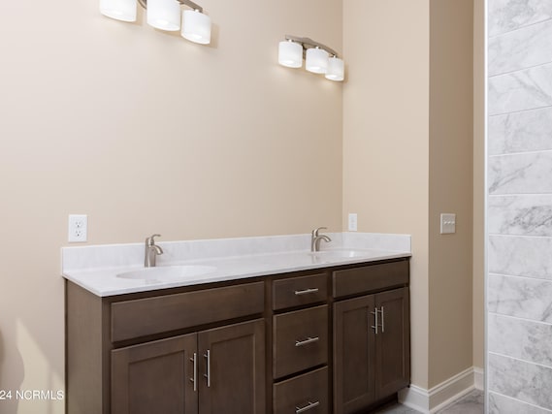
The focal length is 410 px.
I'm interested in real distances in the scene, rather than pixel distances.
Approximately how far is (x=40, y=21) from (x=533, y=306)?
208 centimetres

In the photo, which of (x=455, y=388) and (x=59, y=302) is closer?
(x=59, y=302)

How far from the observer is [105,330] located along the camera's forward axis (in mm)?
1366

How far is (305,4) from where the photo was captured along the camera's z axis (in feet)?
8.76

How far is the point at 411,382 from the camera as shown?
2457mm

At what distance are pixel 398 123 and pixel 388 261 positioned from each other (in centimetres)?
86

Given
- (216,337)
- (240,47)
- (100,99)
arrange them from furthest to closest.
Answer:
1. (240,47)
2. (100,99)
3. (216,337)

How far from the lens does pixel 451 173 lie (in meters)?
2.59

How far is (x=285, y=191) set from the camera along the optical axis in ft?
8.39

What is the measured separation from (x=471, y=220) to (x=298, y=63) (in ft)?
5.10

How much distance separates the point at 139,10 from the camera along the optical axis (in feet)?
6.52

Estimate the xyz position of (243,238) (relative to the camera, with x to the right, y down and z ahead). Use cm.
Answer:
(-18, 18, 235)

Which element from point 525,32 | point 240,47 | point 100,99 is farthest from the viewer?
point 240,47

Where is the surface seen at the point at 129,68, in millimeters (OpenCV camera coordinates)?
(-689, -653, 1967)

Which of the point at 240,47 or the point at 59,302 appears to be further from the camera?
the point at 240,47

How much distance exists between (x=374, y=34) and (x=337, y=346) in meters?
1.97

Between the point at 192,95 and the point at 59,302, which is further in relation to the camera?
the point at 192,95

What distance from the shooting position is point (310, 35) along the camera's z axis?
106 inches

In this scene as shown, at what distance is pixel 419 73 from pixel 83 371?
231cm

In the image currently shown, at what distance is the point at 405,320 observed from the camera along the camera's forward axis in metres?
2.44

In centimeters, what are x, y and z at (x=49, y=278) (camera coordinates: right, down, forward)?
(-95, 30, 177)

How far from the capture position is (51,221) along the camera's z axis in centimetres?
177

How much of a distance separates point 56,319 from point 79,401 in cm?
36
